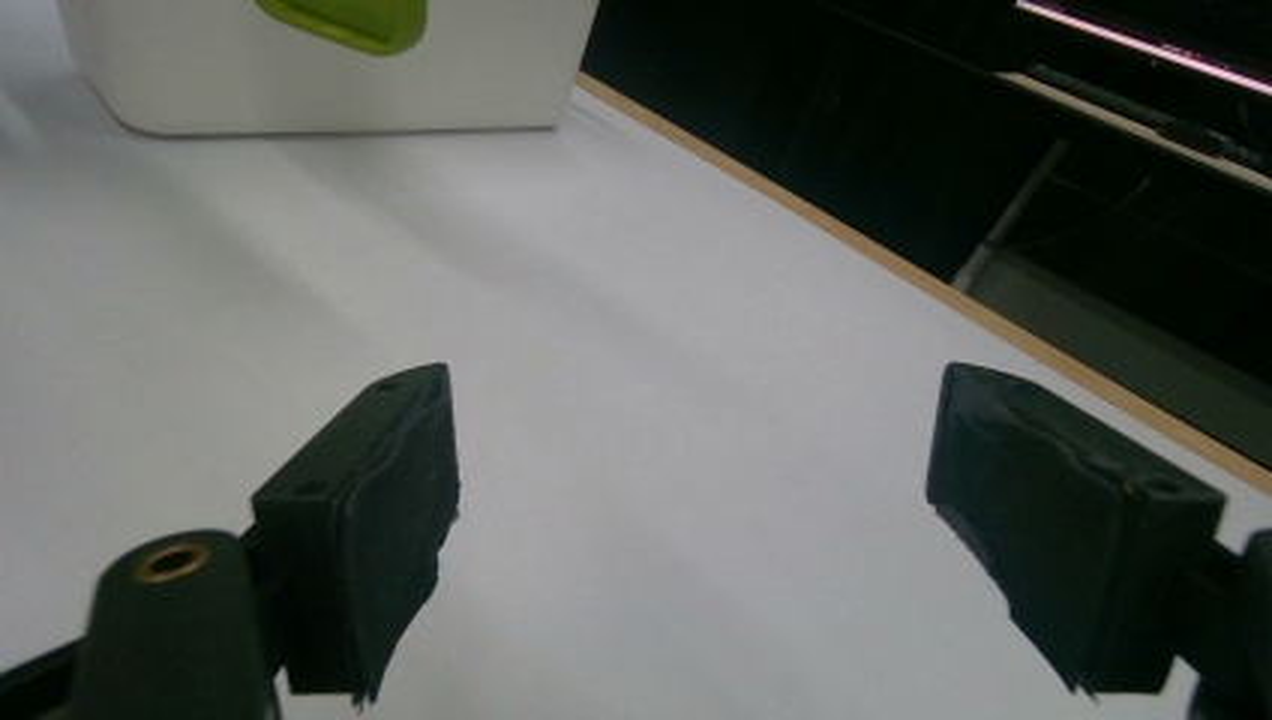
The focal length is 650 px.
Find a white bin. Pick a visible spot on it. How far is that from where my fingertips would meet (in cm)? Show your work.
Where the fingertips would meet: pixel (686, 397), depth ~ 11.2 cm
White bin: pixel (196, 67), depth ~ 28.7 cm
Ahead = object depth - fingertip depth = 28.7 - 11.2 = 17.5 cm
Right of the fingertips ~ -20.3 cm
Down from the fingertips ~ -13.6 cm
Distance = sqrt(ahead**2 + right**2 + down**2) = sqrt(17.5**2 + (-20.3)**2 + (-13.6)**2) = 30.1 cm
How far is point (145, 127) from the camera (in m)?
0.294
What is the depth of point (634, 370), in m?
0.272
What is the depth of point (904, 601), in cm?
21.6
